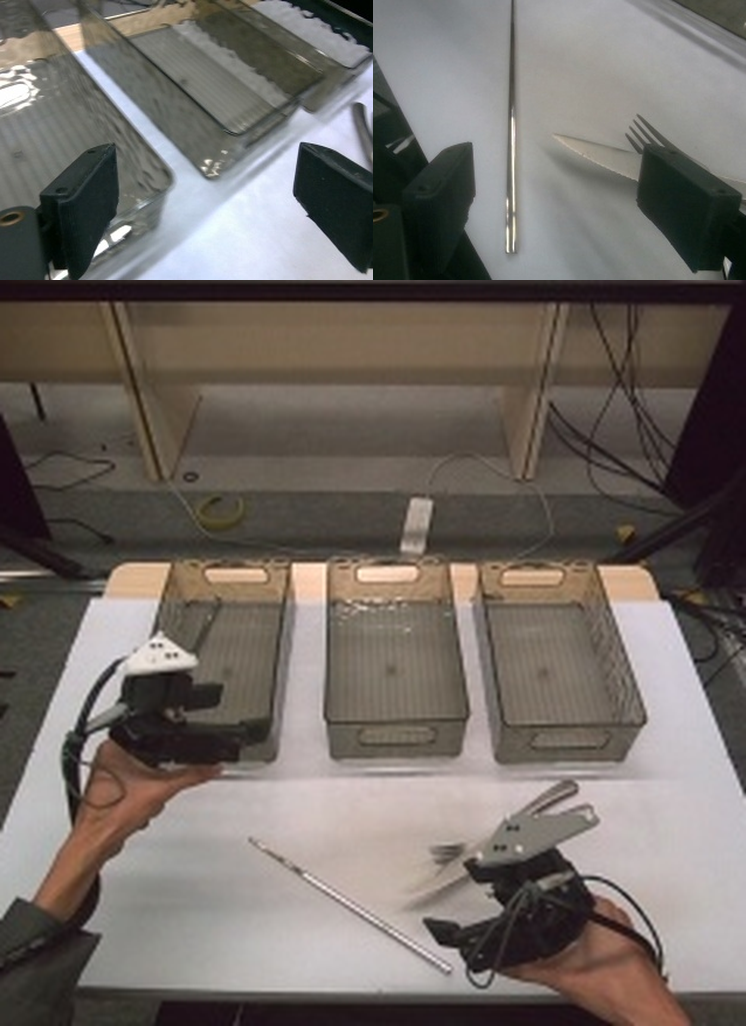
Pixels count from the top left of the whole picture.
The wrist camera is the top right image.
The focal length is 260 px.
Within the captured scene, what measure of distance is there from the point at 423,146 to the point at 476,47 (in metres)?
0.104

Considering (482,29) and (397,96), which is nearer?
(397,96)

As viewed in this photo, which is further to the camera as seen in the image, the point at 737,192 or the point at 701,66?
the point at 701,66

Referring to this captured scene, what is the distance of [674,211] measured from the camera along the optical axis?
84mm

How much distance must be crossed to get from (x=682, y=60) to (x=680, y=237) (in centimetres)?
17.1

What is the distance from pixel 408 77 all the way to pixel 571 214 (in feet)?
0.616

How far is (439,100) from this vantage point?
209mm

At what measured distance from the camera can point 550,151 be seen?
184 mm

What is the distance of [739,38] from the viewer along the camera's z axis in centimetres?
21.7

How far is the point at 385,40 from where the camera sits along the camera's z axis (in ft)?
0.809

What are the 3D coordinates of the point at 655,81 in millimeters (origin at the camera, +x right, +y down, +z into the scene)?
(72, -45, 206)

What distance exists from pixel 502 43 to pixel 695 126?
170 millimetres

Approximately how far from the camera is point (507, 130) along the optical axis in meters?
0.194

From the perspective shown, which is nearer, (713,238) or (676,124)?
(713,238)

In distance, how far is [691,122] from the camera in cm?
18.9

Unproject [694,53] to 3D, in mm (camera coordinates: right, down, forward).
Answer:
(105, -68, 216)

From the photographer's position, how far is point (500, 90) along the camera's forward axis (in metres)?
0.210
